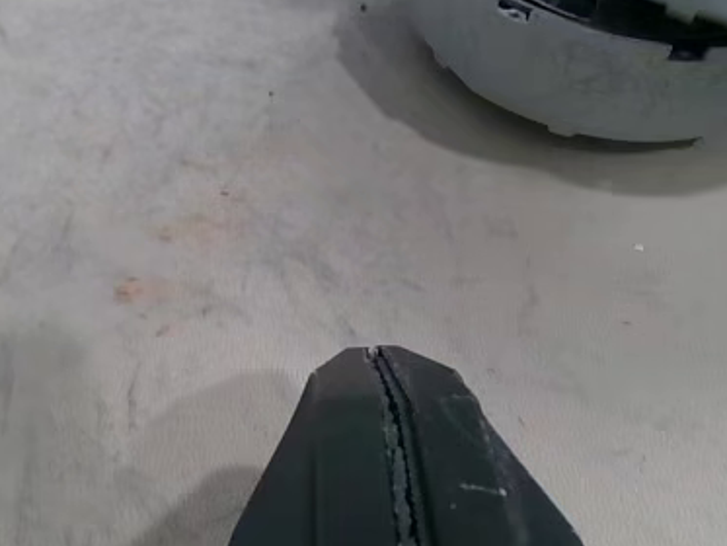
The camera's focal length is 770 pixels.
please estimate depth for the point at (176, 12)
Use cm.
17.0
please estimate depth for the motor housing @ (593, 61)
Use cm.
13.5
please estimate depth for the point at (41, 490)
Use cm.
9.6
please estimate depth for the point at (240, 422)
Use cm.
10.5
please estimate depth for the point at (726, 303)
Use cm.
13.2
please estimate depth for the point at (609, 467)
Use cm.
10.8
